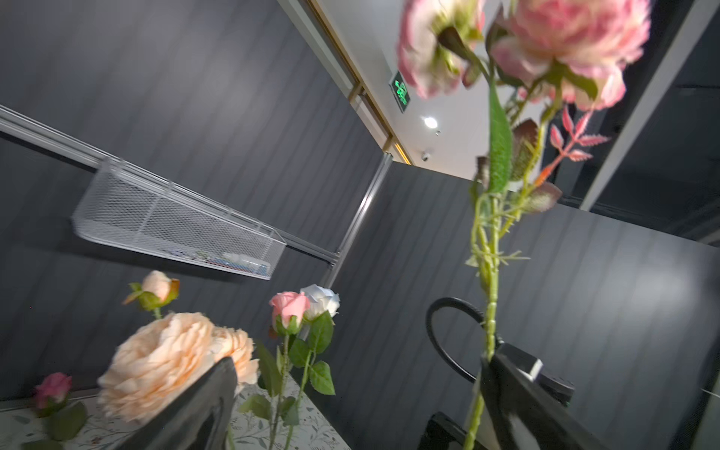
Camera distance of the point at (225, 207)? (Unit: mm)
643
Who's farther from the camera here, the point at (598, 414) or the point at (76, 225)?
point at (598, 414)
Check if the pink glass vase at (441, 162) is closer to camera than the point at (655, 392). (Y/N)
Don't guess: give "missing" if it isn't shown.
missing
